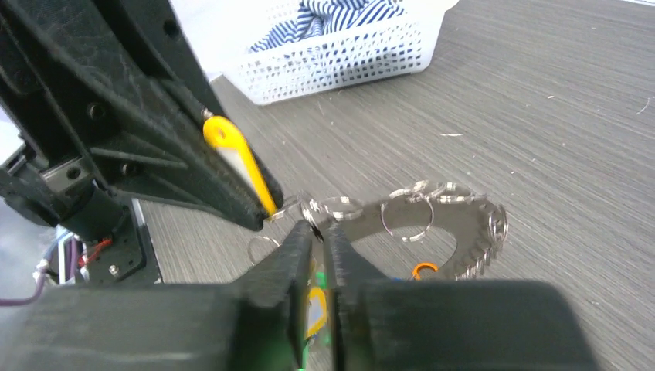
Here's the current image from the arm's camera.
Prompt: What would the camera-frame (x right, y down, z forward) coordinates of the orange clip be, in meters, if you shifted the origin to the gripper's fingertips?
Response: (0.097, 0.052, 0.155)

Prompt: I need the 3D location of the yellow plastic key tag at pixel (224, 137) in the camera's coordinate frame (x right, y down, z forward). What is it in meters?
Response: (-0.036, -0.019, 0.122)

